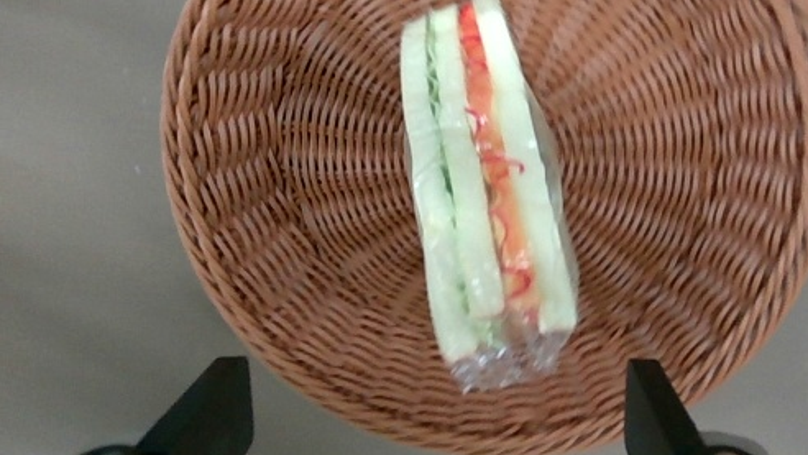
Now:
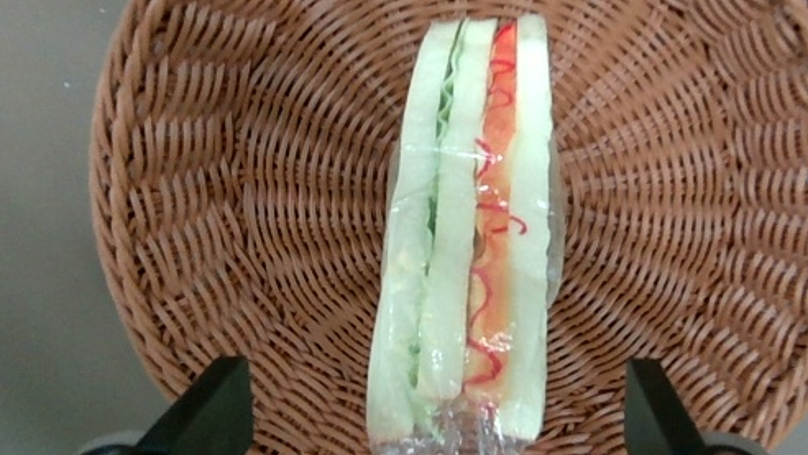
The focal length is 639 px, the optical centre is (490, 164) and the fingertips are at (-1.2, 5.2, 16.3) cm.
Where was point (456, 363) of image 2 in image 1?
[493, 285]
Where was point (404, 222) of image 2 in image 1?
[426, 191]
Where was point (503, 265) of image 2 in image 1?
[512, 200]
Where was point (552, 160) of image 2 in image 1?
[532, 108]
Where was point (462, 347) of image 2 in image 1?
[495, 272]
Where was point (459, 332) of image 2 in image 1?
[489, 261]
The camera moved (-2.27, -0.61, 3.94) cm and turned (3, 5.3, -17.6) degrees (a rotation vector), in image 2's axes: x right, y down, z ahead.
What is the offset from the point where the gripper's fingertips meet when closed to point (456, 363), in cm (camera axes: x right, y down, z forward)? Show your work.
Same point in image 1: (493, 285)
Lens distortion: small
Corrected for the turn = (493, 285) rotated by (-3, -5.3, 17.6) degrees = (392, 306)
Parallax in x = 392 - 456 = -64 px
Pixels from centre = 392 - 490 = -98 px
Depth = (focal length × move right - pixels from centre × move ahead) / parallax = (639 × (-2.27) - (-98) × 3.94) / (-64) = (-1450.53 - (-386.12)) / (-64) = -1064.41 / (-64) = 16.6 cm
Right of the camera = (x - centre x) × depth / focal length = (456 - 490) × 16.6 / 639 = -0.9 cm
Down from the camera = (y - centre y) × depth / focal length = (363 - 164) × 16.6 / 639 = 5.2 cm
From the fingertips = (right, down, depth) - fingertips = (-0.9, 5.2, 16.6) - (-1.2, 5.2, 16.3) = (0.3, 0.0, 0.3) cm
Between the fingers? yes
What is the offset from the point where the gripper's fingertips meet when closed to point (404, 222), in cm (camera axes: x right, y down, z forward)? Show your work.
Same point in image 1: (426, 191)
Lens distortion: small
Corrected for the turn = (426, 191) rotated by (-3, -5.3, 17.6) degrees = (356, 195)
Parallax in x = 356 - 404 = -48 px
Pixels from centre = 356 - 490 = -134 px
Depth = (focal length × move right - pixels from centre × move ahead) / parallax = (639 × (-2.27) - (-134) × 3.94) / (-48) = (-1450.53 - (-527.96)) / (-48) = -922.57 / (-48) = 19.2 cm
Right of the camera = (x - centre x) × depth / focal length = (404 - 490) × 19.2 / 639 = -2.6 cm
Down from the camera = (y - centre y) × depth / focal length = (222 - 164) × 19.2 / 639 = 1.7 cm
From the fingertips = (right, down, depth) - fingertips = (-2.6, 1.7, 19.2) - (-1.2, 5.2, 16.3) = (-1.4, -3.5, 2.9) cm
Between the fingers? no
